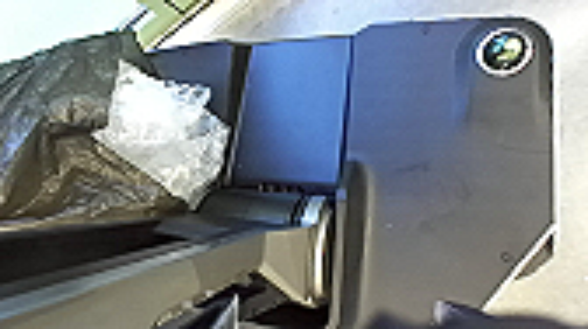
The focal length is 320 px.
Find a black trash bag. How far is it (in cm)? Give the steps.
Location: (71, 183)
Edge pixels: (58, 47), (93, 222)
Apparent span = √((93 − 58)² + (222 − 47)²) = 178 px
True span ≈ 17.5 cm
Depth = focal length × true span ÷ apparent span = 320 × 17.5 ÷ 178 = 31.5 cm
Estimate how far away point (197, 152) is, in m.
0.420
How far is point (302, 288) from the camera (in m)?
0.327
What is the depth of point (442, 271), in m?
0.355
